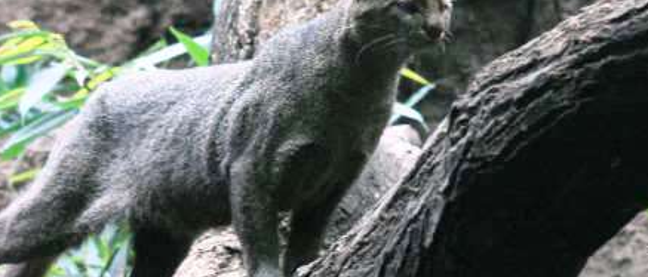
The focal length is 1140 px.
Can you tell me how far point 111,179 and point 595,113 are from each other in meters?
2.58

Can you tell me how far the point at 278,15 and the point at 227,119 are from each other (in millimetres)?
1479

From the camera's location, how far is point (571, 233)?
2.75 m

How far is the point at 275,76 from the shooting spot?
4.24 meters

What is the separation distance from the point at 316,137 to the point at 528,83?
5.18 ft

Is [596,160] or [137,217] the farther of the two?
[137,217]

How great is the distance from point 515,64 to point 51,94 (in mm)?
4976

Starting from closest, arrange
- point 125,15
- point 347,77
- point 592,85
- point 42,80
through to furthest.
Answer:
1. point 592,85
2. point 347,77
3. point 42,80
4. point 125,15

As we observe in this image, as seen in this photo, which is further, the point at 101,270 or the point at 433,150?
the point at 101,270

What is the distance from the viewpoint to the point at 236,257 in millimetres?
5094

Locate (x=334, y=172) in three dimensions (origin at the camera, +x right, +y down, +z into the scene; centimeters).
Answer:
(4, 13, 423)

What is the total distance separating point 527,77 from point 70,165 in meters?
2.54

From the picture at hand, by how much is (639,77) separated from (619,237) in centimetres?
486

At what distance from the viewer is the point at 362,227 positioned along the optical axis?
3183mm

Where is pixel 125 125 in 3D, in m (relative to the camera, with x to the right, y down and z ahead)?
(-0.83, -0.06, 4.71)

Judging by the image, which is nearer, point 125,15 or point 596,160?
point 596,160

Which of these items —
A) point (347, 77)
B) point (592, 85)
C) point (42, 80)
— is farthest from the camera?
point (42, 80)

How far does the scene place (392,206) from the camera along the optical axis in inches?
120

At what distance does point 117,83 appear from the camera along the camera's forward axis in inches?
193

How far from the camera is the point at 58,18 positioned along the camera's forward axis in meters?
8.42

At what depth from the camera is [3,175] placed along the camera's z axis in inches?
306

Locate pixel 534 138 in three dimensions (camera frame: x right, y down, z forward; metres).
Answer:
(0.48, 0.00, 2.60)

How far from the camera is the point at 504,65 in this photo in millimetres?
2725
